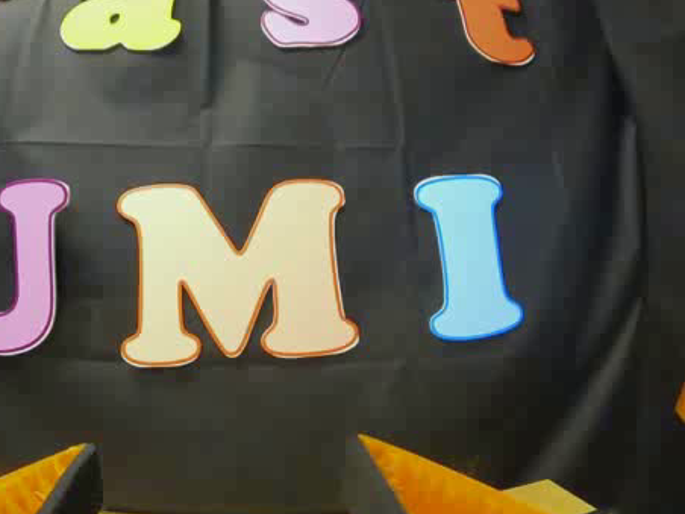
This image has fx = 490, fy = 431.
Question: Where along the depth axis is the spot at pixel (261, 143), counting from the camera?
Answer: 67.6 centimetres

Question: Along the camera's depth axis, how much farther is the spot at pixel (512, 120) than the spot at pixel (41, 206)?
Answer: 21.9 centimetres

Question: What distance is the spot at pixel (135, 188) from the camera at?
Answer: 63.2 centimetres

Question: i need the depth for the spot at pixel (38, 253)
Answer: 58.0 centimetres

Question: How far away does the spot at pixel (284, 211) sit from the point where this was shot?
Answer: 65.9 centimetres

